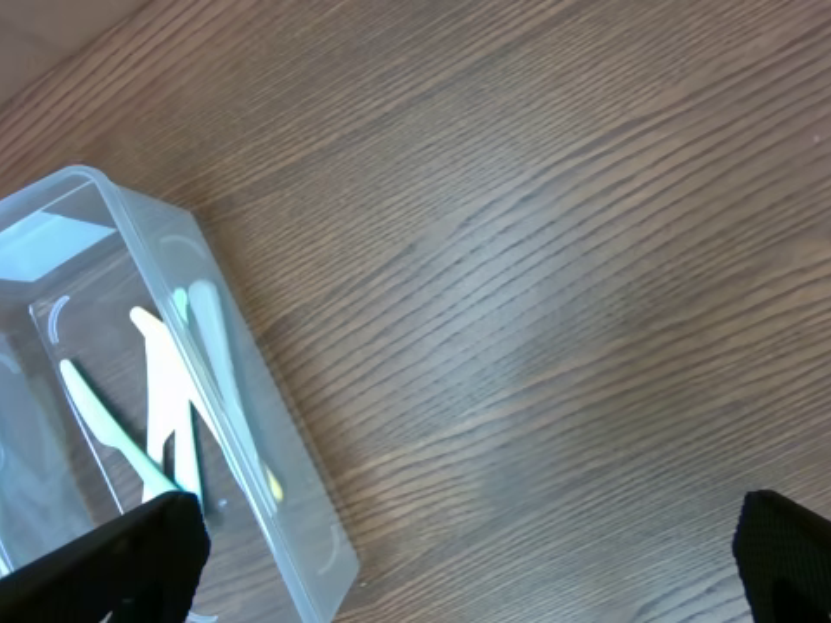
Measured at the fingertips, my distance to the white plastic utensil near (x=96, y=416) is 433 mm.
